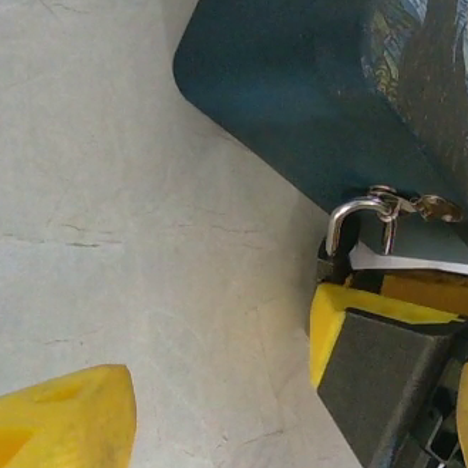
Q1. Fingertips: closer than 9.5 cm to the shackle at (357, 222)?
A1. No.

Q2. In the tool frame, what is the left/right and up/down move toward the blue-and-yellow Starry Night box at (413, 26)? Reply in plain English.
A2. Roughly 3.3 cm right and 4.4 cm up.

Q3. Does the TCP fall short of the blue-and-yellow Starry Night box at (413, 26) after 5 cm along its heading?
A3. Yes.

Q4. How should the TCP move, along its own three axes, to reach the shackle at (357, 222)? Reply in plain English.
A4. It's 2.8 cm right, 4.5 cm down and 13.5 cm forward.

